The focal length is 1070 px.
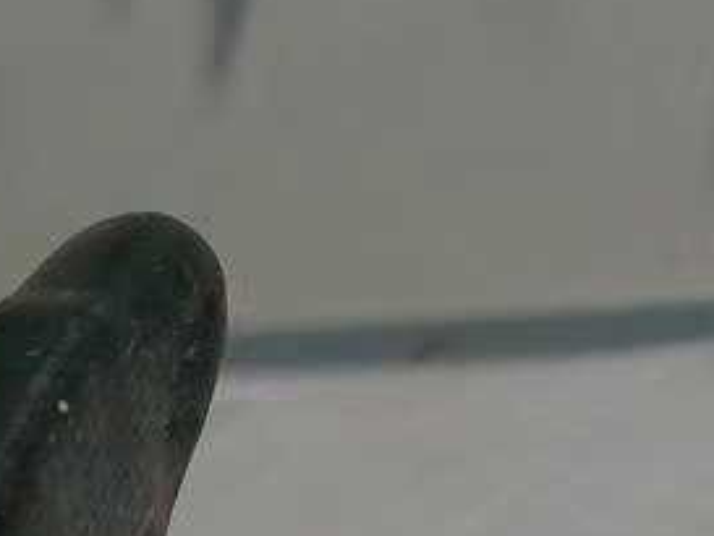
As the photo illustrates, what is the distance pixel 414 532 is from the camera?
24.4 cm

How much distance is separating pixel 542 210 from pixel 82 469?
0.476ft

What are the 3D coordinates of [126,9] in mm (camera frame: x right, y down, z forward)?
(-37, -42, 177)

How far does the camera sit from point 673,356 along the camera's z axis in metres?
0.233

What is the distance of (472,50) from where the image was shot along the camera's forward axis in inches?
7.39

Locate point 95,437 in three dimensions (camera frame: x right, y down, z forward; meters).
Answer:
(-0.017, 0.011, 0.075)

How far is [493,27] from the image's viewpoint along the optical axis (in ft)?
0.612

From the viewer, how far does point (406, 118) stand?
192 millimetres

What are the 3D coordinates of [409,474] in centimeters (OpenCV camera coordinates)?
(1.2, 4.4, 23.6)

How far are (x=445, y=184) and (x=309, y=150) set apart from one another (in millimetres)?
27

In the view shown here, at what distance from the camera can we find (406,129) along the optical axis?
0.634 feet

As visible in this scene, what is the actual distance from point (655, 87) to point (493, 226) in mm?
41

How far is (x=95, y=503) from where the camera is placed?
0.076m

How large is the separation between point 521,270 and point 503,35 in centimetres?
4.9

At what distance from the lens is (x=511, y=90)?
193 mm

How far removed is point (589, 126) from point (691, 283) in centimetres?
4.6

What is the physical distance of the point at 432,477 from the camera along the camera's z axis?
237 millimetres

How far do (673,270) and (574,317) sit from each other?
0.023 metres
